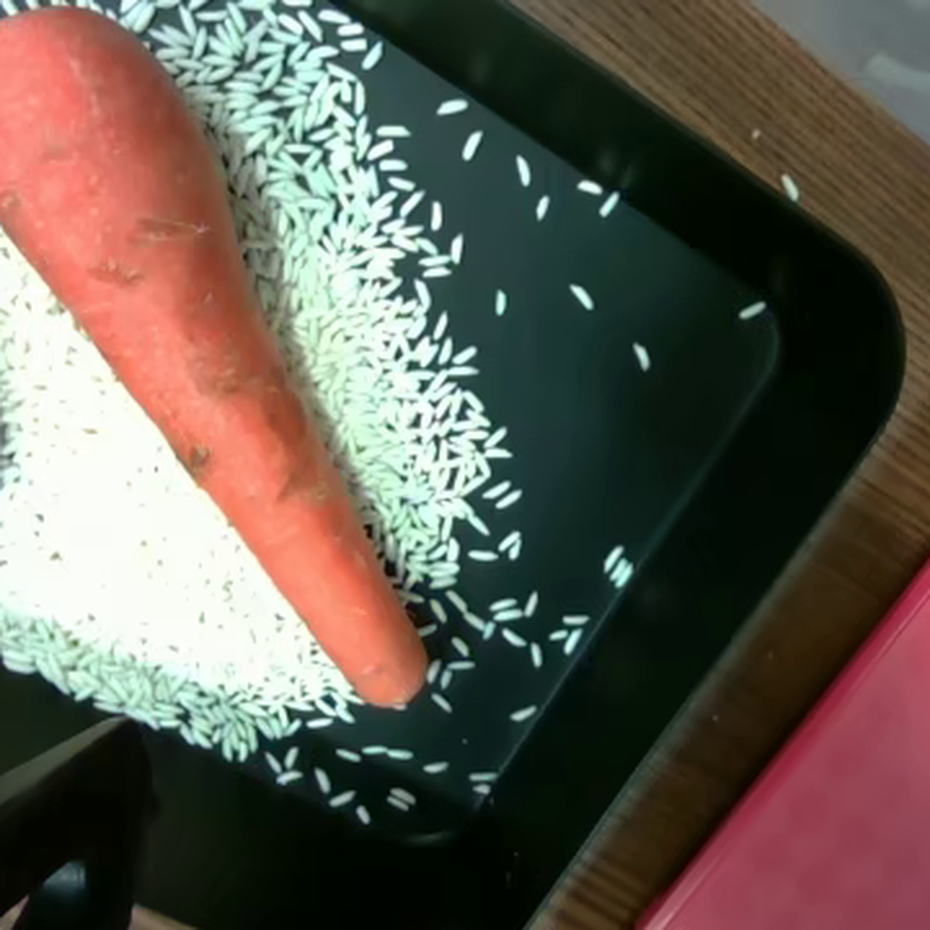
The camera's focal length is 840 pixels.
how far in front of the tool tip is the rice grains at column 52, row 569, along the approach
Report lengths in cm.
Answer: Approximately 8.9 centimeters
Before grasping the carrot at column 182, row 311, what lateral and vertical alignment move is needed in cm?
Answer: 6.9 centimeters to the left; 3.1 centimeters up
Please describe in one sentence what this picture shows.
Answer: A carrot lies on a heap of white rice in a black tray, which rests on a brown wood-grain surface beside a pinkish-red object.
Is the gripper going to be short of the carrot at column 182, row 311 even after moving 10 centimeters in the direction it points? Reply YES or NO.
Answer: NO
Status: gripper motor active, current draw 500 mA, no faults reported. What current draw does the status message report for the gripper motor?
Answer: The reported current draw is 500 mA.
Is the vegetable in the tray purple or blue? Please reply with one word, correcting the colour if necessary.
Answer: Orange
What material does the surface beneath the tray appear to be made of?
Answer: It appears to be made of wood.
